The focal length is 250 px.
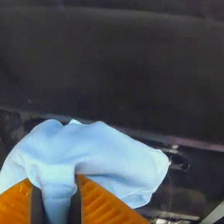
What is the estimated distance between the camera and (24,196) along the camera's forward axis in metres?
0.116

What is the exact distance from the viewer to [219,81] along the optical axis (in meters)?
0.552

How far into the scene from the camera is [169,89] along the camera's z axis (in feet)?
1.978

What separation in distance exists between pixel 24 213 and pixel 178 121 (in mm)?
601

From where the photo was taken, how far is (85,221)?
0.099 metres

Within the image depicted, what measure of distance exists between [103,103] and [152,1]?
0.339m

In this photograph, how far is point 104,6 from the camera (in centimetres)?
49.6

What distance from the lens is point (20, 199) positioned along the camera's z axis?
112 millimetres

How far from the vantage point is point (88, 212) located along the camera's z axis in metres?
0.106

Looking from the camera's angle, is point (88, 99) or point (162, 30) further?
point (88, 99)

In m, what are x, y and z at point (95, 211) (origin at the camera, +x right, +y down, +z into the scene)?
(-0.005, 0.053, 0.108)

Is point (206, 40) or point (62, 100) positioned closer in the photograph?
point (206, 40)

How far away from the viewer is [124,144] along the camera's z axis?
0.166 meters

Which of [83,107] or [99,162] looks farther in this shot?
[83,107]

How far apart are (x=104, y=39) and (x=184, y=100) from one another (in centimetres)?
26.4

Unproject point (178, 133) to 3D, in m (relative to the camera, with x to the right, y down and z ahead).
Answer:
(0.190, 0.072, 0.688)

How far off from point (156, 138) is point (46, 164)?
0.590 ft

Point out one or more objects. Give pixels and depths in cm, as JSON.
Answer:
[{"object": "light blue garment", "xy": [83, 155], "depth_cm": 15.1}, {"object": "black cloth wall", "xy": [97, 45], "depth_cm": 56.7}]
